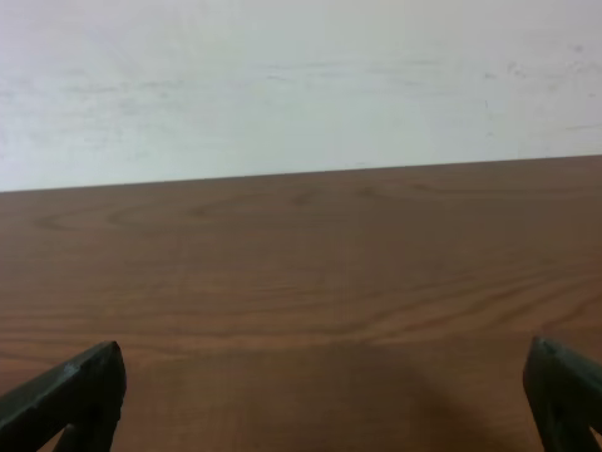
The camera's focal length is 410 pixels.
- Which is at a greater distance from the camera, the surface at [147, 374] or the surface at [161, 259]?
= surface at [161, 259]
- Give the depth of the surface at [554, 216] relative to the camera. Use m.
= 0.457
- i need the depth for the surface at [572, 334]
Use m.
= 0.308
- distance from the surface at [20, 24] to the surface at [554, 216]? Use m.
= 0.682
- Estimate how far from the lens the surface at [20, 24] is. Use m.
= 0.509
- What's the camera depth reading for the surface at [104, 227]? Use m.
= 0.504
- What is the distance between the camera and the surface at [296, 285]? Use m.
= 0.384
